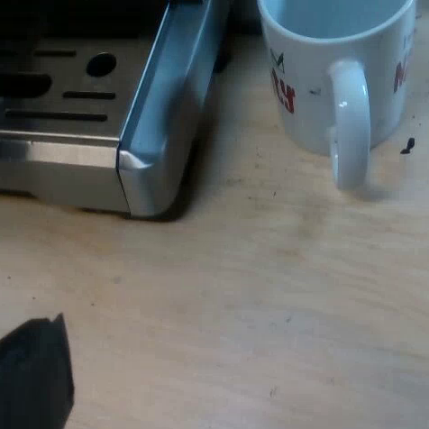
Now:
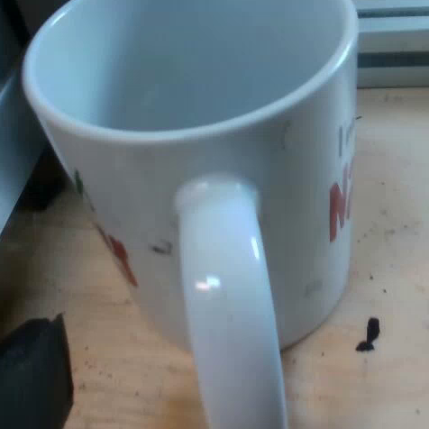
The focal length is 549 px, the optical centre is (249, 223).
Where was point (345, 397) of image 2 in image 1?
[392, 174]
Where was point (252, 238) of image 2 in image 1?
[363, 86]
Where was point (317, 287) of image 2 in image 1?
[384, 118]
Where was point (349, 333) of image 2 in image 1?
[397, 145]
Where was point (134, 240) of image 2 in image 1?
[301, 87]
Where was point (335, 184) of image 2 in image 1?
[399, 63]
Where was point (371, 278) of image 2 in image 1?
[413, 117]
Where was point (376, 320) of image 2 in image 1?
[413, 139]
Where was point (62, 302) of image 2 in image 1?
[240, 124]
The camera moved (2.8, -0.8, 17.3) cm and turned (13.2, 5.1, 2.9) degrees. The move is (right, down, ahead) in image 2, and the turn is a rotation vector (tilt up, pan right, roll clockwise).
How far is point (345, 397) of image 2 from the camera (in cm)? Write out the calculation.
In image 1: (392, 174)
Lens distortion: small
Corrected for the turn = (392, 174) rotated by (-13.2, -5.1, -2.9) degrees = (342, 295)
Parallax in y = 295 - 397 = -102 px
Pixels from centre = 295 - 223 = 72 px
Depth = (focal length * move down - pixels from centre * move ahead) / parallax = (549 * (-0.8) - 72 * 17.3) / (-102) = (-439.2 - 1245.6) / (-102) = -1684.8 / (-102) = 16.5 cm
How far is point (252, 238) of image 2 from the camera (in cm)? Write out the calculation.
In image 1: (363, 86)
Lens distortion: small
Corrected for the turn = (363, 86) rotated by (-13.2, -5.1, -2.9) degrees = (306, 212)
Parallax in x = 306 - 252 = 54 px
Pixels from centre = 306 - 249 = 57 px
Depth = (focal length * move right - pixels from centre * move ahead) / parallax = (549 * 2.8 - 57 * 17.3) / 54 = (1537.2 - 986.1) / 54 = 551.1 / 54 = 10.2 cm
